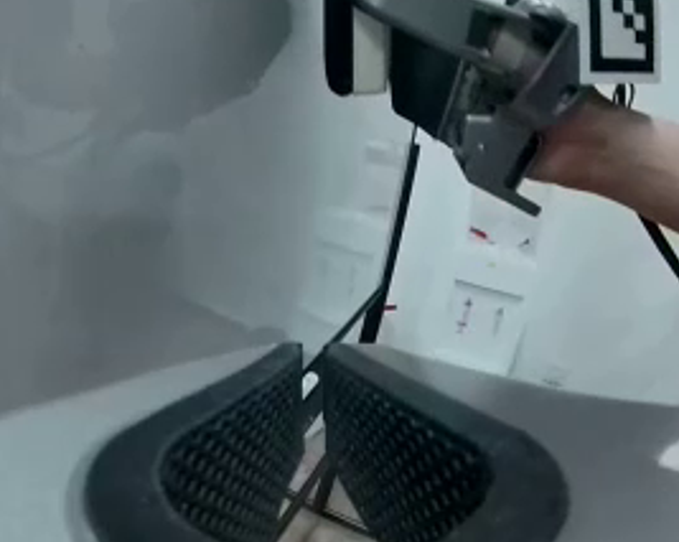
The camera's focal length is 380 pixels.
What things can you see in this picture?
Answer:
Two black textured gripper fingers, a grey and black device by someone's bare arm, a black-and-white square marker, a thin dark frame, a shiny grey panel and white shapes with arrow marks.
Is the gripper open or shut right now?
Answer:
The gripper looks nearly closed, with just a narrow gap between the tips of its fingers.
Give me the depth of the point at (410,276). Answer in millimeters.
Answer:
Approximately 1785 millimetres.
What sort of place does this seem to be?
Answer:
An indoor space with pale walls
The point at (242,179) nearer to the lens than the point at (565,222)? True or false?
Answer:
True.
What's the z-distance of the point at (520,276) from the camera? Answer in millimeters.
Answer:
Approximately 1515 millimetres.
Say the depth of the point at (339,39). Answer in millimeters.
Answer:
Approximately 193 millimetres.
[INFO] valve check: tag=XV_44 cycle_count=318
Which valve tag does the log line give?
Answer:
The log line gives the valve tag XV_44.
